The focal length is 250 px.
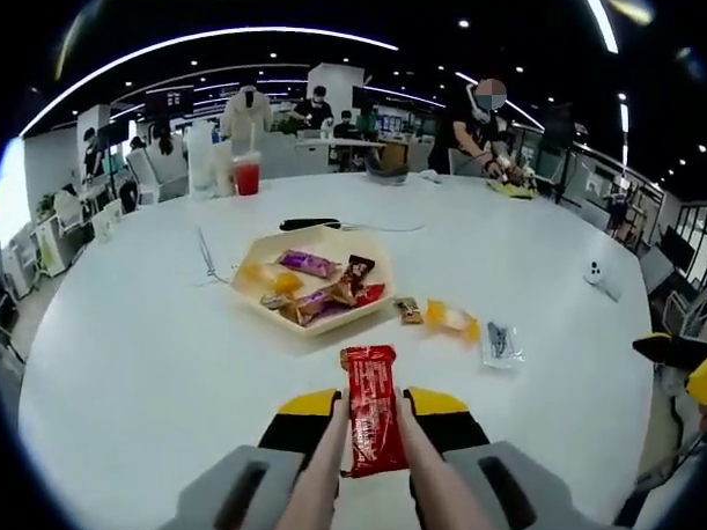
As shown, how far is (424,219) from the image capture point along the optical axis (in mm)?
572

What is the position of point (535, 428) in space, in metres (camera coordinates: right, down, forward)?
(0.173, 0.156, 0.145)

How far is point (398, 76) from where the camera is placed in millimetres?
4453

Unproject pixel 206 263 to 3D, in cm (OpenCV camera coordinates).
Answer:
(-24.6, -0.6, 35.6)

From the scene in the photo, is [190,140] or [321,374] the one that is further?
[190,140]

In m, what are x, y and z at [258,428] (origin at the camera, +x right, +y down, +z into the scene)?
(-0.080, 0.132, 0.156)

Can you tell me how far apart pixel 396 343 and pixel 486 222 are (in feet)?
1.74

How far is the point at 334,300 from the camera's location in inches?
10.39

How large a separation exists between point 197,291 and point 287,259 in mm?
143

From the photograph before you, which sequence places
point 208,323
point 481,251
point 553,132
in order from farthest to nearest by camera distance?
point 553,132, point 481,251, point 208,323

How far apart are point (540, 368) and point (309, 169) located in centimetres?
274.8

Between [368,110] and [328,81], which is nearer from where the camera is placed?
[368,110]

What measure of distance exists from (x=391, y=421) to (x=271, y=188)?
77.8 cm

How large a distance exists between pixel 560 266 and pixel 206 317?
70.4 cm

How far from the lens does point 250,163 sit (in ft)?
2.07

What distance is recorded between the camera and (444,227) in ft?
1.76

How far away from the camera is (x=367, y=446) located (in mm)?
97

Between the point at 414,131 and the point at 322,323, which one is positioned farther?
the point at 414,131

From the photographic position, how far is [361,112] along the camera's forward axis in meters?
3.33

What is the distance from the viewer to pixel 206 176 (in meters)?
0.61

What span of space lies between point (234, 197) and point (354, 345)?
62.4 centimetres

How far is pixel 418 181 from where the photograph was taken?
973mm

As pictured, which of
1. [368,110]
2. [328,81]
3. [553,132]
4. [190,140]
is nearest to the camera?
[190,140]
